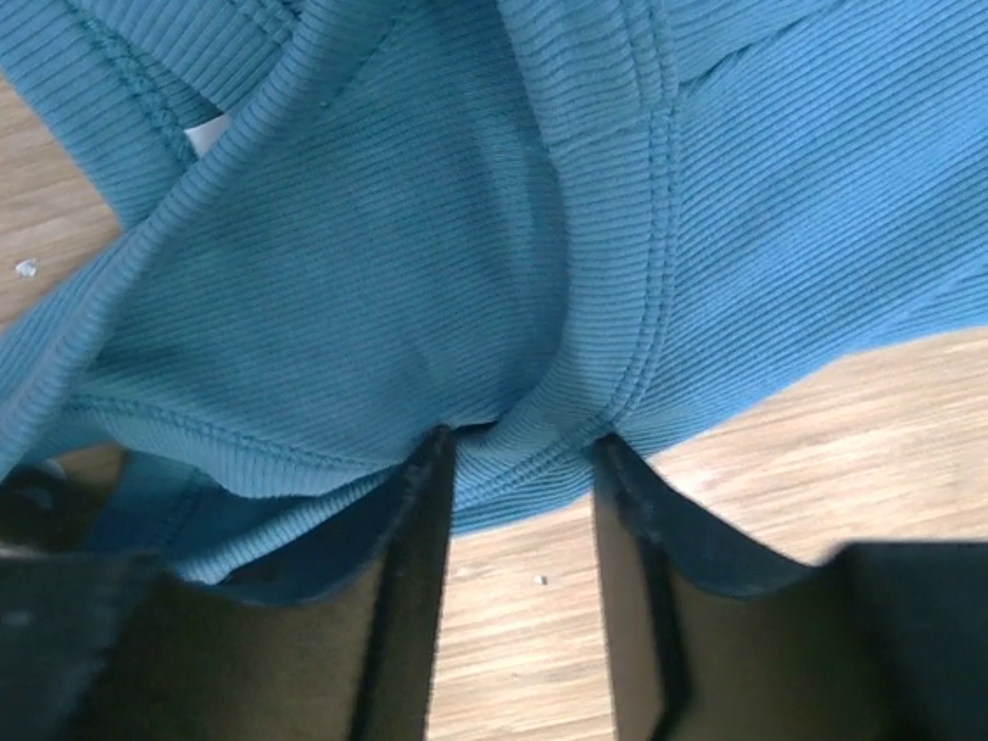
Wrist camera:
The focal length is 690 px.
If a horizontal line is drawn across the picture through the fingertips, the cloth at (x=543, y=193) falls above it.
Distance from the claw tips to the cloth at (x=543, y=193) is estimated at 0.05m.
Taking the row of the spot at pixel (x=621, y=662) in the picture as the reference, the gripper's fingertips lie above it.
